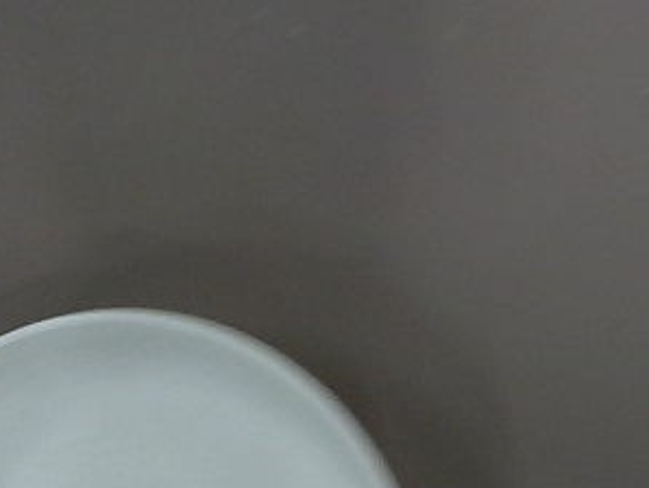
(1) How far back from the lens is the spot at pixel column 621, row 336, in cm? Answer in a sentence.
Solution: Along the camera's viewing axis, the spot at pixel column 621, row 336 is 32.4 cm out.
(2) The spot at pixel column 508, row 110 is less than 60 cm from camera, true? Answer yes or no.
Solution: yes
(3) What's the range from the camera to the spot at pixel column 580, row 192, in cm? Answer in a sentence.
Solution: The depth of the spot at pixel column 580, row 192 is 32.3 cm.
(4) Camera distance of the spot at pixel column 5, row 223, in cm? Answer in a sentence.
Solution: From where the picture was taken, the spot at pixel column 5, row 223 is about 36.1 cm away.
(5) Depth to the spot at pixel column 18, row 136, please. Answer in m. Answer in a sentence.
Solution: In camera coordinates, the spot at pixel column 18, row 136 has a depth of 0.357 m.
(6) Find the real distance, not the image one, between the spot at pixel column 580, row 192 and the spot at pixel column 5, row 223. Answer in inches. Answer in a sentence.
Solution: As the crow flies, the spot at pixel column 580, row 192 to the spot at pixel column 5, row 223 is 7.8 in.
